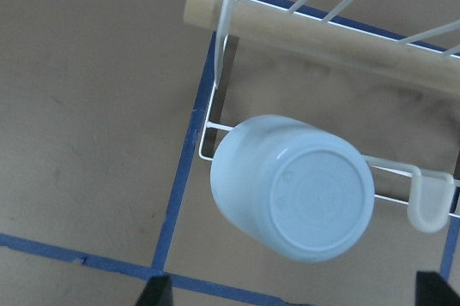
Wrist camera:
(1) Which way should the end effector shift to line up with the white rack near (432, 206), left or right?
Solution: Right.
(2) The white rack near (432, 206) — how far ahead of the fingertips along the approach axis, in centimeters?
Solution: Around 2.3 cm.
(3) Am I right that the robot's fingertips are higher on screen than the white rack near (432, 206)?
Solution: No.
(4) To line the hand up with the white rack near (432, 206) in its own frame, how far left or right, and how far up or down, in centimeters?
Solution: Right by 6.5 cm, up by 2.5 cm.
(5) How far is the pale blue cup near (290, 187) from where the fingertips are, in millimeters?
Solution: Around 38 mm.
